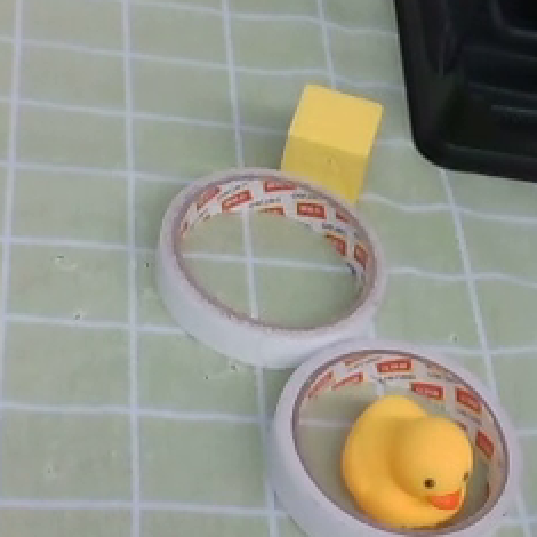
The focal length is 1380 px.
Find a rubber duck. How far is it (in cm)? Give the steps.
Position in the image: (398, 460)
Opposite edges: (347, 437), (465, 496)
Size in the image = sqrt((465 - 347)^2 + (496 - 437)^2) = 132 px
True size: about 4.9 cm
Distance = focal length * true size / size in the image = 1380 * 4.9 / 132 = 51.2 cm
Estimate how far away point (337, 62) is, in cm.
66.9
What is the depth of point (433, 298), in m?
0.580
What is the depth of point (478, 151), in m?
0.633
